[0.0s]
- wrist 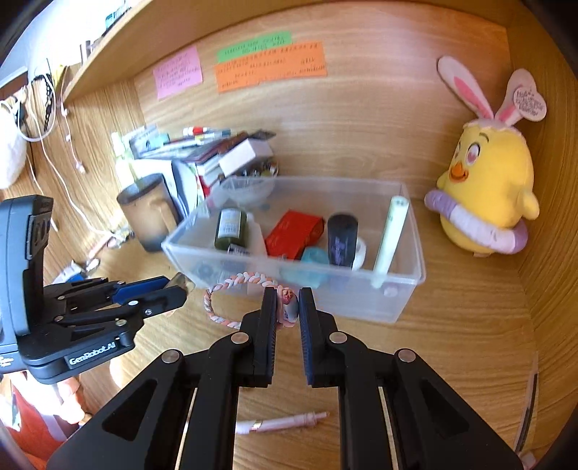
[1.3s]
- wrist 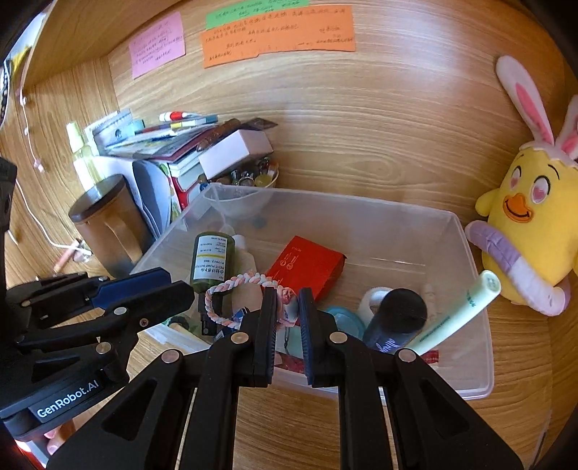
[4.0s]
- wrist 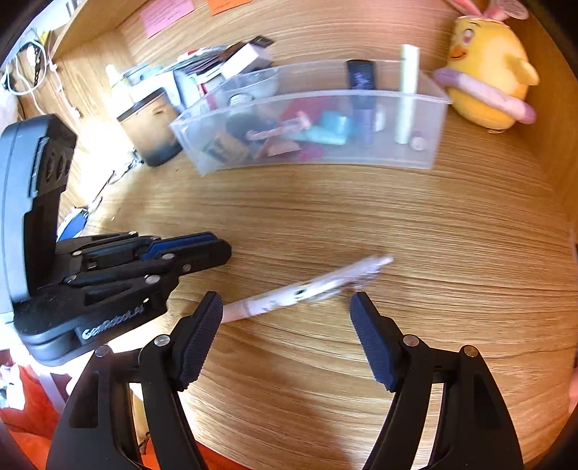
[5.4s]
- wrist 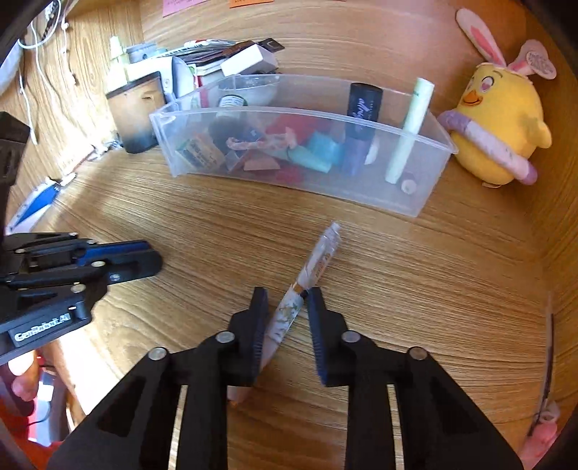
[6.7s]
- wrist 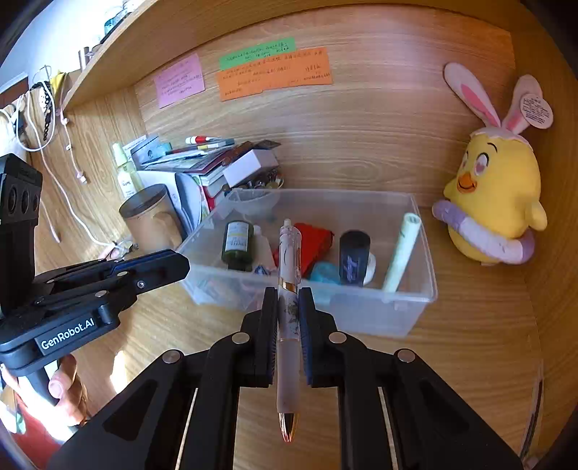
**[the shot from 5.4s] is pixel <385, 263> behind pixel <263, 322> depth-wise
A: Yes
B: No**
A

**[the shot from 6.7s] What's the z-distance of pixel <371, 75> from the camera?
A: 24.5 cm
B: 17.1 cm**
A

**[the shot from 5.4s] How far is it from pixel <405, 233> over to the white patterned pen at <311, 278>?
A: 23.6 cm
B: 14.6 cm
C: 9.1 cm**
C

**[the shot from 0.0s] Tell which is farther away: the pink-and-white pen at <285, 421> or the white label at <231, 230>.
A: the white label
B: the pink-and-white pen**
A

